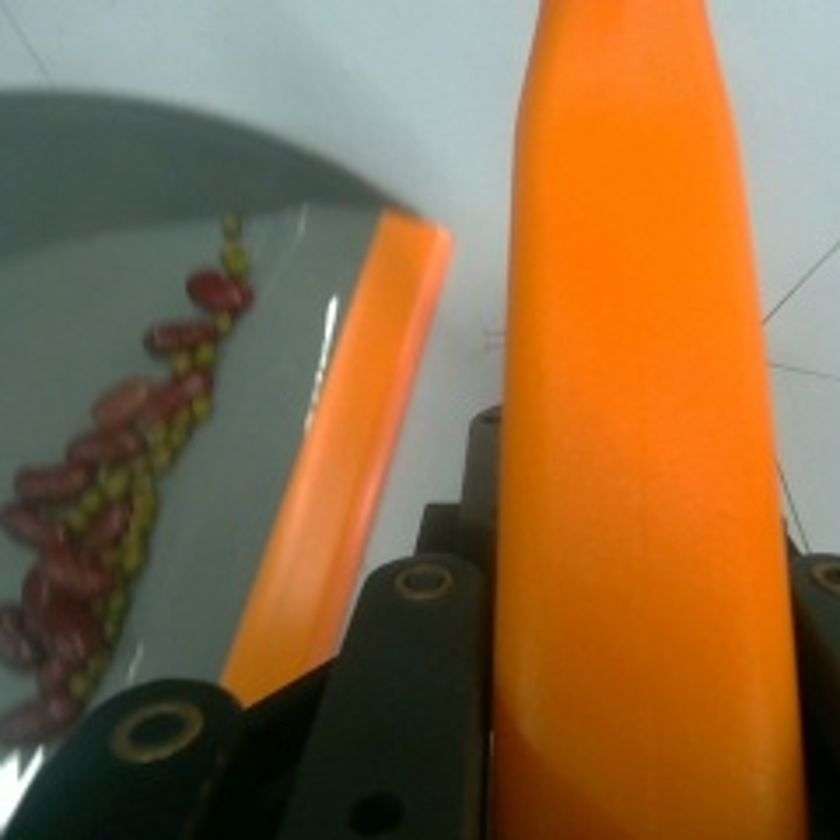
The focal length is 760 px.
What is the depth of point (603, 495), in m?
0.07
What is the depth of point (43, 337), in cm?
17.5
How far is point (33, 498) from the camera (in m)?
0.16
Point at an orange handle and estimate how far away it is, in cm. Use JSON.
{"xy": [649, 708], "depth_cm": 6.4}
